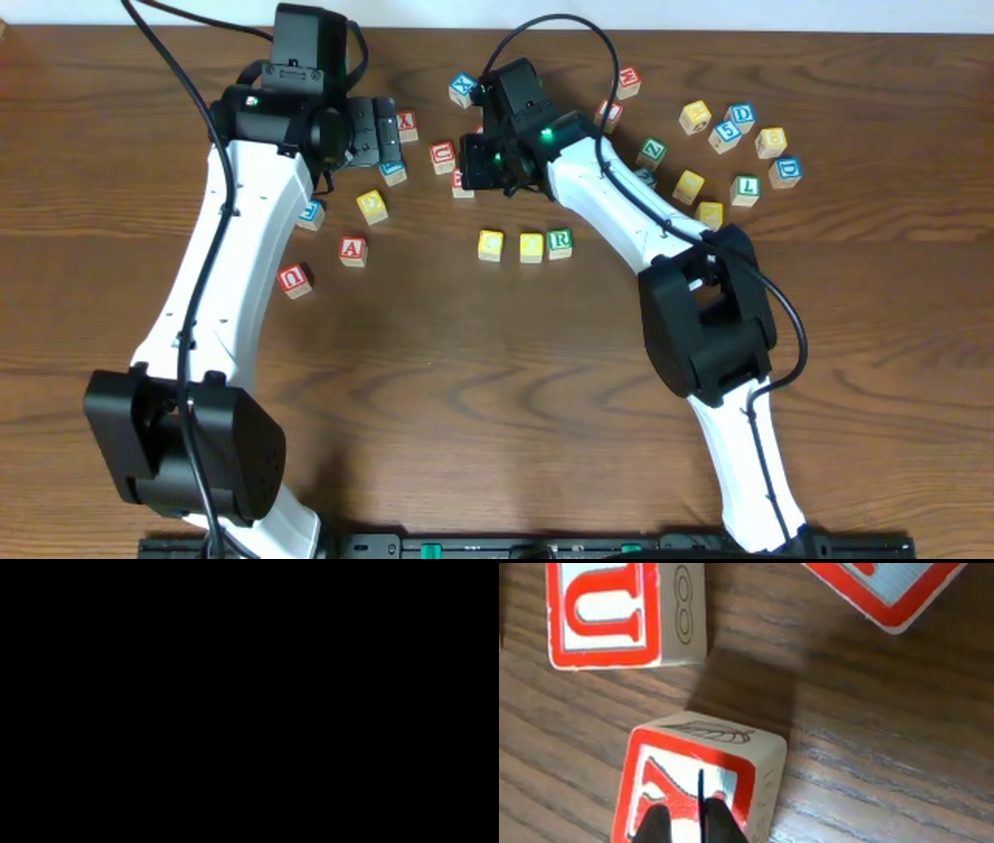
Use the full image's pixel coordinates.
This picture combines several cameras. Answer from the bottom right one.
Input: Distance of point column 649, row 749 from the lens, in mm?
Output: 118 millimeters
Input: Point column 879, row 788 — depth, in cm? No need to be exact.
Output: 14 centimeters
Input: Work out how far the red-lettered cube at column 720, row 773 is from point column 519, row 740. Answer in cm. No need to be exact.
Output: 8 centimeters
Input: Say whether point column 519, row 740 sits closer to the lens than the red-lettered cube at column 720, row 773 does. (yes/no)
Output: No
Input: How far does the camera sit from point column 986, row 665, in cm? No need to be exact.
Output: 13 centimeters
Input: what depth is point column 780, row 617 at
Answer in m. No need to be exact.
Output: 0.14 meters
